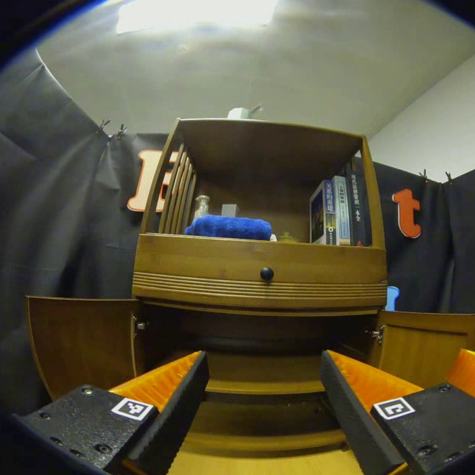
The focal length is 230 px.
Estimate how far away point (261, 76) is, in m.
1.189
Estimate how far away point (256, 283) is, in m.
0.423
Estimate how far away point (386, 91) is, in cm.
126.2
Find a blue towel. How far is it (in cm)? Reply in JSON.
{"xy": [210, 226], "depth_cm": 47.0}
